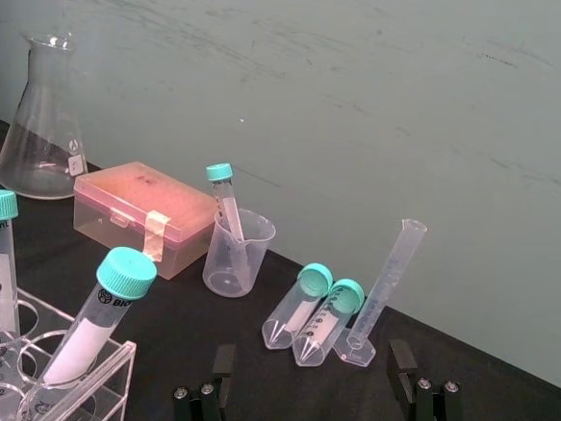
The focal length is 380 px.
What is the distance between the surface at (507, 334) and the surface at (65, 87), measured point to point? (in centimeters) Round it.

Roughly 71 cm

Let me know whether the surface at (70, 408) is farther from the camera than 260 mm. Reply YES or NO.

NO

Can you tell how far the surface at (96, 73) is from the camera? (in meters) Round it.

Roughly 0.76 m

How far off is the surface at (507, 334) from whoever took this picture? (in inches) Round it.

Roughly 24 in

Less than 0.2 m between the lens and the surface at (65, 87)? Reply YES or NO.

NO

